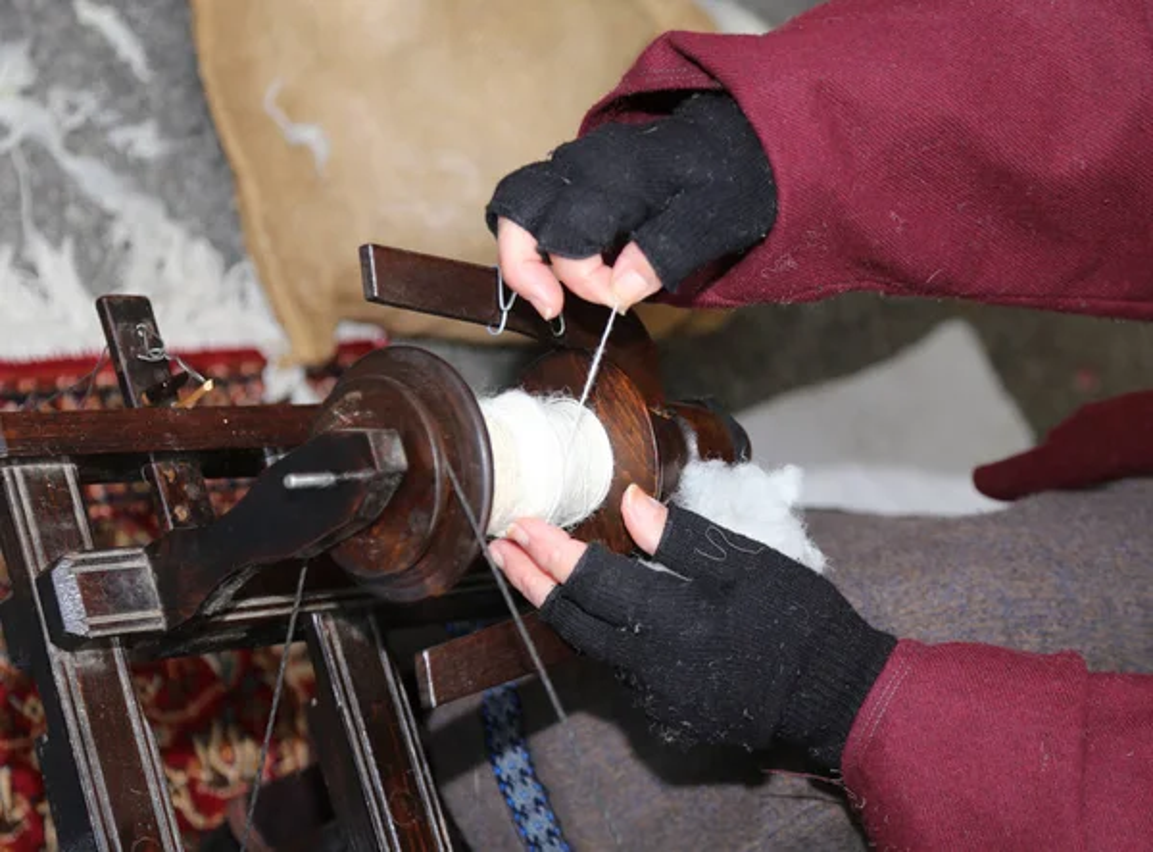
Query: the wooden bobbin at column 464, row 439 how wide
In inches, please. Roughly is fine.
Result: 5 in
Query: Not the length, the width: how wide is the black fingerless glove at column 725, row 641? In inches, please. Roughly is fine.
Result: 4 in
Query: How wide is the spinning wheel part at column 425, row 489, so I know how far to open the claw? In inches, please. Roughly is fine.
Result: 4 in
